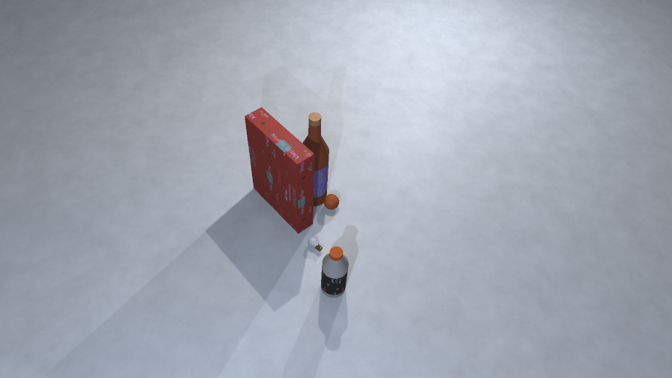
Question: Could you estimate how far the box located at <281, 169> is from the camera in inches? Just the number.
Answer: 47.0

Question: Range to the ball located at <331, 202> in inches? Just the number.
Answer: 53.3

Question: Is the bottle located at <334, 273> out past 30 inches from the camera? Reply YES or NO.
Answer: YES.

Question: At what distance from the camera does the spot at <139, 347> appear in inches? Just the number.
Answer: 44.1

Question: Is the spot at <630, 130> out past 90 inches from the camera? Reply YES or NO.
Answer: NO.

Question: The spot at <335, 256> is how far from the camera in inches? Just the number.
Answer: 43.5

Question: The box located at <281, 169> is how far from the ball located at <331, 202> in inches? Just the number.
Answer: 8.4

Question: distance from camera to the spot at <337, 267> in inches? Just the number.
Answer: 44.3

